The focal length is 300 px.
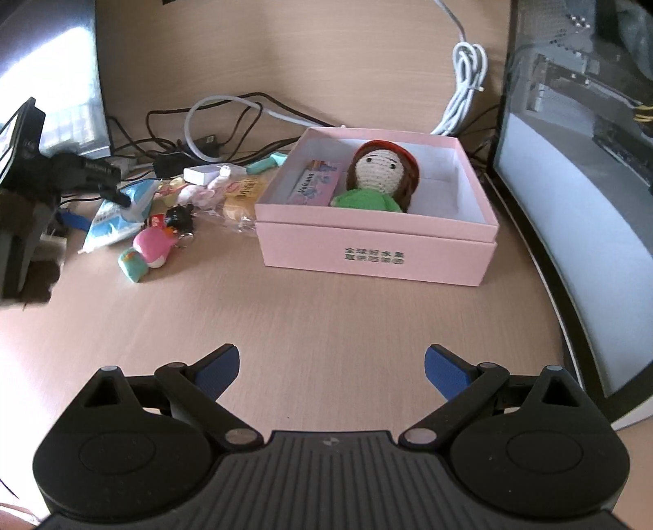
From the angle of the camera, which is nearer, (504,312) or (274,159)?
(504,312)

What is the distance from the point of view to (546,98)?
0.28 metres

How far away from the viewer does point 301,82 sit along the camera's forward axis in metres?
0.40

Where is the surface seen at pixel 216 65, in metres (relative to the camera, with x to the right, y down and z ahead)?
(-0.191, -0.333, 0.376)

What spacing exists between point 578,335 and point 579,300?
1.14 inches

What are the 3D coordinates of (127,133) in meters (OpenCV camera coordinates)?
(-0.420, -0.285, 0.460)

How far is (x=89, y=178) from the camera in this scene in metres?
0.22

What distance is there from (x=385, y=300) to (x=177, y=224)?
249 millimetres

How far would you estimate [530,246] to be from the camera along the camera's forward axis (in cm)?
26.1

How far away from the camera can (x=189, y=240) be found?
327 mm

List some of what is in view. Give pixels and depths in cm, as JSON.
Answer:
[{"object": "pink box", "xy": [380, 249], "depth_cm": 24.7}, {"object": "white charger block", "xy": [204, 173], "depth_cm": 35.8}, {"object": "crochet doll", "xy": [380, 175], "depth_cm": 30.4}, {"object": "packet", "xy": [116, 218], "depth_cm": 30.4}, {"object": "pink-and-teal toy", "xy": [149, 251], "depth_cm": 27.6}, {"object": "small pink carton", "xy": [314, 186], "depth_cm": 33.7}]

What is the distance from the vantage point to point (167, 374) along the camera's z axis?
0.08 metres

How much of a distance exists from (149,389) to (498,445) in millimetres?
90

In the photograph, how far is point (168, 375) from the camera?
77 millimetres

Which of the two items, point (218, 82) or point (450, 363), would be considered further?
point (218, 82)

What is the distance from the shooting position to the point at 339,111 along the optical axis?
16.75 inches

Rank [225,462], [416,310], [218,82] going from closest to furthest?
[225,462], [416,310], [218,82]

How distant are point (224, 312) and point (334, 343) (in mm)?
102
